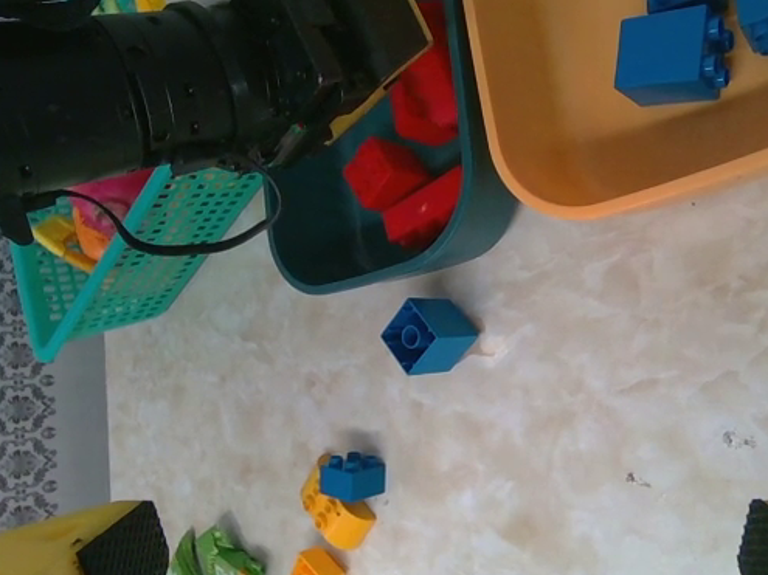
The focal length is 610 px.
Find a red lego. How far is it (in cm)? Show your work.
Position in the image: (384, 171)
Opposite edges: (352, 191), (412, 151)
Size in pixels = sqrt((412 - 352)**2 + (191 - 151)**2) = 72 px
True size ~ 4.4 cm
Distance = focal length * true size / size in pixels = 610 * 4.4 / 72 = 37.3 cm
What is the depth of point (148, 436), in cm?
62.4
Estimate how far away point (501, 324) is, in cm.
35.7
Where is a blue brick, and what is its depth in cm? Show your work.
Position in the image: (671, 58)
Opposite edges: (617, 60), (729, 51)
Size in pixels = sqrt((729 - 617)**2 + (60 - 51)**2) = 112 px
True size ~ 4.9 cm
Distance = focal length * true size / size in pixels = 610 * 4.9 / 112 = 26.7 cm
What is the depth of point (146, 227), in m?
0.449
